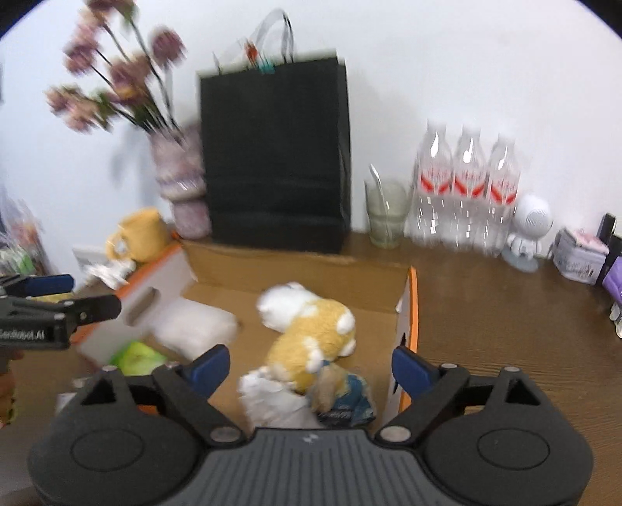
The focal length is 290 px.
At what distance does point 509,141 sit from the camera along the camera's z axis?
36.1cm

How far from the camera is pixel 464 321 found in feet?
1.122

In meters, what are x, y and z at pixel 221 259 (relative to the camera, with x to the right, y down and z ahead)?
(-0.129, -0.030, 0.395)

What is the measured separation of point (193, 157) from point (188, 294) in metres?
0.269

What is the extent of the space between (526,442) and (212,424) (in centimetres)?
7.2

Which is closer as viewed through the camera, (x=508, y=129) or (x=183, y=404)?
(x=183, y=404)

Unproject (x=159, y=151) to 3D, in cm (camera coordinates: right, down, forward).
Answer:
(-29.7, -25.0, 46.5)

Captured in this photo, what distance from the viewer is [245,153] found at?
44.2 cm

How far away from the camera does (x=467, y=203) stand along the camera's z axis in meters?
0.436

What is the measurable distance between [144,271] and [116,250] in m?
0.216

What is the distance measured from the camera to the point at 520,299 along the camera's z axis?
1.196 ft

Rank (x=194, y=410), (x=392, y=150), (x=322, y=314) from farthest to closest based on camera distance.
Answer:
(x=392, y=150) > (x=322, y=314) > (x=194, y=410)

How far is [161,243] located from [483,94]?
66.7cm

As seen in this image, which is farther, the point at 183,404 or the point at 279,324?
the point at 279,324

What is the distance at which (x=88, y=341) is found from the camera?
249mm

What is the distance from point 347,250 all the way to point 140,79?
18.99 inches

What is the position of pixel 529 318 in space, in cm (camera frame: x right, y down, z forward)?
(31.4, 5.5, 33.0)

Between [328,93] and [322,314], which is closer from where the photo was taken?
[322,314]

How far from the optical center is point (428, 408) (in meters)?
0.065

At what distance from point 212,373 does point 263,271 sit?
282mm

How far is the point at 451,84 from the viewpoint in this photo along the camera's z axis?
0.362 meters

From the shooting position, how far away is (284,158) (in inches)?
16.87

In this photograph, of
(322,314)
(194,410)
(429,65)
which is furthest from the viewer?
(429,65)
